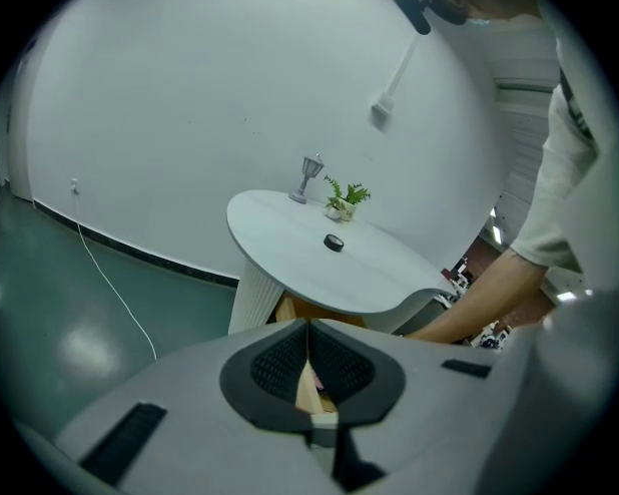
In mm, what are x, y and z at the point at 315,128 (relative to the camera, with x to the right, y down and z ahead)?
(25, -529, 569)

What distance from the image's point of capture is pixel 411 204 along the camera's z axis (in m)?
0.878

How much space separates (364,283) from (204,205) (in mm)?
789

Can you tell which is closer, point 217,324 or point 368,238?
point 368,238

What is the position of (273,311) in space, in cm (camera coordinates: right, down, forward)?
(-9.2, 16.6, 37.3)

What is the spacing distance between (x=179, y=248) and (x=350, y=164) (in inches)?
42.17

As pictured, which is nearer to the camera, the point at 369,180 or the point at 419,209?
the point at 369,180

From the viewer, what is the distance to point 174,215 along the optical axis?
64.7 centimetres

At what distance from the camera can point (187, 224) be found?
69.1 cm

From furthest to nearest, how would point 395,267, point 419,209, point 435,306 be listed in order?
point 435,306, point 419,209, point 395,267

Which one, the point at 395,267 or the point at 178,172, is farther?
the point at 178,172

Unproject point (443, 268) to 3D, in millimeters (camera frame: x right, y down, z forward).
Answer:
(1559, 247, 1428)

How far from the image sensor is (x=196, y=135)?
480 mm

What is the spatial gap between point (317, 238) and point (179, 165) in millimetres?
746

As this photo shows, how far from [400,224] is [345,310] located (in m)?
0.972

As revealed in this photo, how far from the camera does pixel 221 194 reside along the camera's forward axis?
0.651 meters

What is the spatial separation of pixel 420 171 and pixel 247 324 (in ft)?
3.893

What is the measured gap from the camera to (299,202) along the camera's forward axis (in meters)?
0.575

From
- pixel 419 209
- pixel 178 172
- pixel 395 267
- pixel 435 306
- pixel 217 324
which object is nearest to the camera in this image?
pixel 395 267

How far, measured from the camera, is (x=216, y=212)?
0.693 meters

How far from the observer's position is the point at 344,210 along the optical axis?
56.7 centimetres

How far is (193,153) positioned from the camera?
520 mm

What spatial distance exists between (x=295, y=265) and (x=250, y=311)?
0.288 meters
